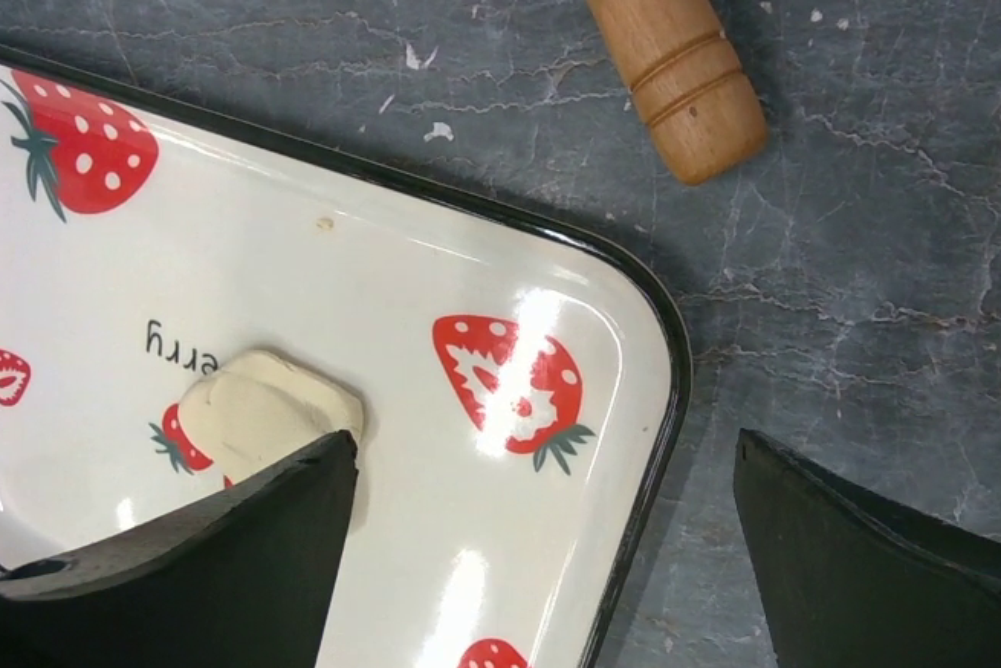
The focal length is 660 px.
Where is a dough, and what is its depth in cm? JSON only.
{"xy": [263, 405], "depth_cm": 26.7}
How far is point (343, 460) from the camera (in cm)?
13.8
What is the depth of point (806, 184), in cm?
18.8
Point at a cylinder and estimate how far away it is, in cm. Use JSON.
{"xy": [676, 61], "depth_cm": 16.4}
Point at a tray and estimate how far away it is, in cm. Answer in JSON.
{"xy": [155, 237], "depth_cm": 27.3}
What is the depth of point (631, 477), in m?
0.222
